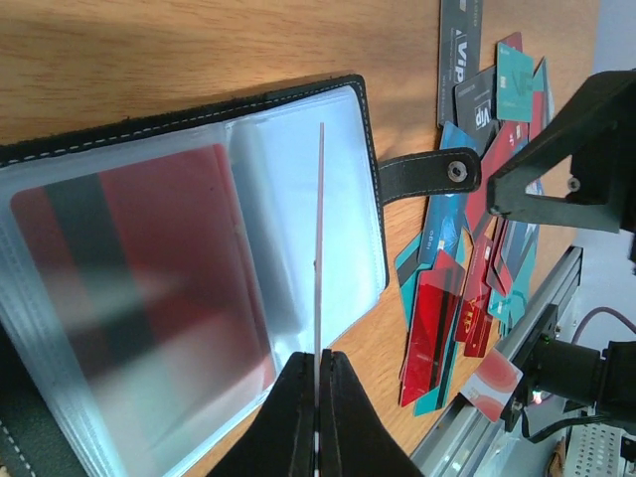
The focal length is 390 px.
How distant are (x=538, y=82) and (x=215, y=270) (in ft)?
1.21

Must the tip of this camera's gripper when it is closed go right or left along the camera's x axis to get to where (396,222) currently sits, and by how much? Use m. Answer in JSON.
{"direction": "right", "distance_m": 0.043}

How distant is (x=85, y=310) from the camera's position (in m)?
0.09

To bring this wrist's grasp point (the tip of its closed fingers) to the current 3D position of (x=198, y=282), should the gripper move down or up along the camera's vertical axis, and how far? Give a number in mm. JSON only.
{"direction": "up", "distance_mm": 20}

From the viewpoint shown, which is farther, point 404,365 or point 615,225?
point 404,365

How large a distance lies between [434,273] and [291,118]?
15.4 centimetres

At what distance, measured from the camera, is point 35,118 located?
8.7cm

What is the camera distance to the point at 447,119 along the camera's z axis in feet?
0.77

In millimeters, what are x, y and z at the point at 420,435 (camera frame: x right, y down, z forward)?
(74, 139, 269)

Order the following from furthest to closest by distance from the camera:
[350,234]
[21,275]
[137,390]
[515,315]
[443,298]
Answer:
[515,315] → [443,298] → [350,234] → [137,390] → [21,275]

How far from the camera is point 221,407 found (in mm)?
124

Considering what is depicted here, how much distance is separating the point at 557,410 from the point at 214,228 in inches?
20.62

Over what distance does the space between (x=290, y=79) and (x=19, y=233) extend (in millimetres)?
99

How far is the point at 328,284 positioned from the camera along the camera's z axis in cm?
15.6

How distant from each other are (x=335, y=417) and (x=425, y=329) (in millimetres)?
197

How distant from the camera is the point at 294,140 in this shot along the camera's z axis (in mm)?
134

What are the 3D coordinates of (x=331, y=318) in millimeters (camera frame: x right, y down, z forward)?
(7, 34, 162)

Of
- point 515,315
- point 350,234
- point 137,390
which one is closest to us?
point 137,390

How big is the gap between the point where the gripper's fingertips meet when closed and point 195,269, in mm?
45

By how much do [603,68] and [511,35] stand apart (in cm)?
39.5

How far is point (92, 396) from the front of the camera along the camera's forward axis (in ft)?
0.31

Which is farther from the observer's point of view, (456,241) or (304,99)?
(456,241)

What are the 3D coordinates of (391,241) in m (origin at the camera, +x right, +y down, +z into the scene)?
(0.040, 0.003, 0.206)

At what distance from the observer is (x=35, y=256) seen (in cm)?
8.2

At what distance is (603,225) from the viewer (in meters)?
0.17

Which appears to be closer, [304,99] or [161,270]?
[161,270]

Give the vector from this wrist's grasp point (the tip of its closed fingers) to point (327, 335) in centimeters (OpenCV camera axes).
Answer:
(0.5, 0.8, 6.6)
